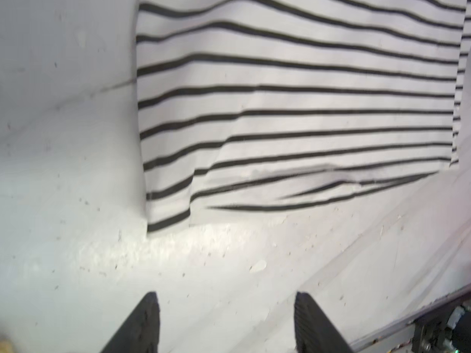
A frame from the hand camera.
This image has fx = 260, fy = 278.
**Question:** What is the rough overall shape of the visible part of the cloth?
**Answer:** Roughly rectangular

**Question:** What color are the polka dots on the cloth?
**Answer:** The cloth has no polka dots; it has dark stripes on white.

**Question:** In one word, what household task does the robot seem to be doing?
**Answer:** Folding

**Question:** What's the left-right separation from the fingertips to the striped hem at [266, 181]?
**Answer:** 33 mm right

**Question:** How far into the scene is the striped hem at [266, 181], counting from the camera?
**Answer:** about 222 mm

